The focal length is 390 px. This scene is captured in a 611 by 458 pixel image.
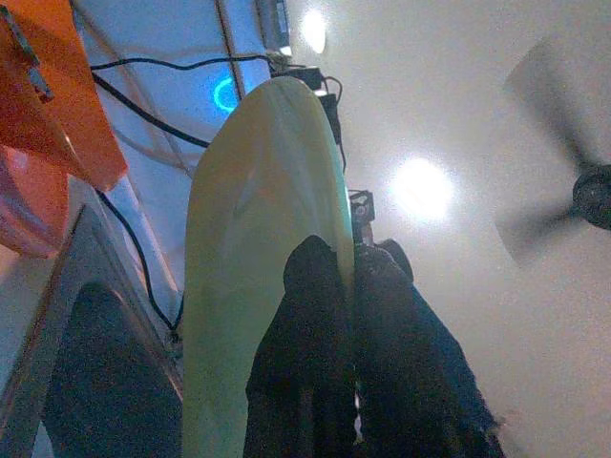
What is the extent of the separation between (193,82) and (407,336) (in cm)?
44.2

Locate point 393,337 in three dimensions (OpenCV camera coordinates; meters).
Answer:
(0.015, 0.018, 0.066)

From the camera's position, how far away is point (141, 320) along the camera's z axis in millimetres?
475

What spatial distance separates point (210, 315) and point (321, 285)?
140mm

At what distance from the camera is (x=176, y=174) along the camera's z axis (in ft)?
1.598

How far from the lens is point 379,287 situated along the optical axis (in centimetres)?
7.4

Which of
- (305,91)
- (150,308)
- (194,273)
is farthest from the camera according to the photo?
(150,308)

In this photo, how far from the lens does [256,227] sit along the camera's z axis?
0.168 metres

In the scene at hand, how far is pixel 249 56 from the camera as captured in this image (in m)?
0.429

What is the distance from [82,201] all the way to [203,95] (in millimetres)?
177

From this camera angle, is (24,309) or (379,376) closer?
(379,376)

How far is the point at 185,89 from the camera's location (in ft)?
1.441

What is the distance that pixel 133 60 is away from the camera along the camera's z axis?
395mm

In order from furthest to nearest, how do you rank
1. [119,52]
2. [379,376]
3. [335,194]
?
[119,52] > [335,194] > [379,376]

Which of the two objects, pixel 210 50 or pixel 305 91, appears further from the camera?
pixel 210 50

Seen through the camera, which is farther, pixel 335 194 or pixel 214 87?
pixel 214 87

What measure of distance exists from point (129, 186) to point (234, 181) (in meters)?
0.336

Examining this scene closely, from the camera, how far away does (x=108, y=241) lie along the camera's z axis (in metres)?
0.422

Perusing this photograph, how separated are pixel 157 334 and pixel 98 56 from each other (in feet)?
1.118

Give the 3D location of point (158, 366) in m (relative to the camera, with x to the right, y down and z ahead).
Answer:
(-0.195, 0.179, 0.504)

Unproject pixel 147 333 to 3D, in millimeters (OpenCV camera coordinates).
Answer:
(-202, 130, 485)

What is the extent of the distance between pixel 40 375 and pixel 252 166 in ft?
0.587

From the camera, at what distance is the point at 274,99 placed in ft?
0.450
